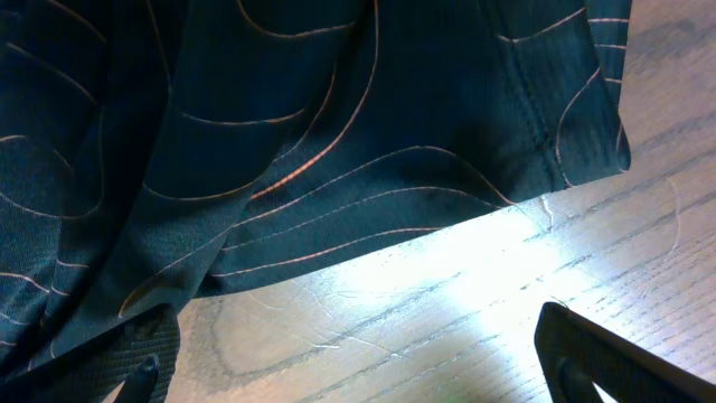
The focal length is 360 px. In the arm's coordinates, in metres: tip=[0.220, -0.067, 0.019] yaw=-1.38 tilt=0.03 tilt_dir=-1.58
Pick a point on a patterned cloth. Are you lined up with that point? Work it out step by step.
Patterned cloth: pixel (247, 139)
Where the gripper would land: (351, 259)
Offset right in the picture: about -0.023 m
Offset up in the picture: about 0.050 m
Picture right, in the arm's axes = (cos(yaw), sin(yaw)) = (cos(-1.38), sin(-1.38)) = (0.190, -0.982)
Picture up, in the arm's axes = (-sin(yaw), cos(yaw)) = (0.982, 0.190)
Move = offset right * picture right + offset up * picture up = -0.023 * (0.190, -0.982) + 0.050 * (0.982, 0.190) = (0.045, 0.032) m
Goal = tip + move = (0.220, -0.067) + (0.045, 0.032) = (0.265, -0.035) m
Distance to move = sqrt(0.045^2 + 0.032^2) = 0.055 m
Lined up (within 0.02 m)? 0.055 >= 0.02, so no
